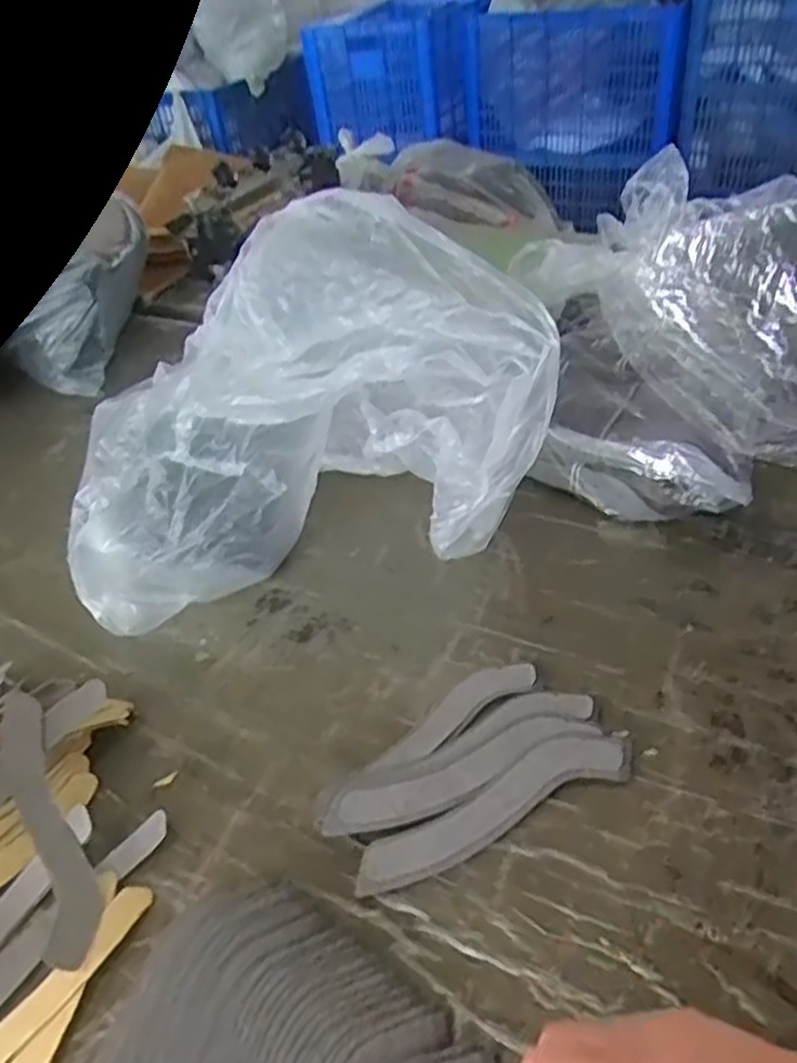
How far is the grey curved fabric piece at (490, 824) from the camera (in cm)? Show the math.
Edges: (356, 878), (628, 745)
Actual size ≈ 16.3 cm
Size in the image = √((628 − 356)² + (878 − 745)²) = 303 px
Focal length ≈ 800 px
Depth = focal length × actual size ÷ size in the image = 800 × 16.3 ÷ 303 = 43.0 cm
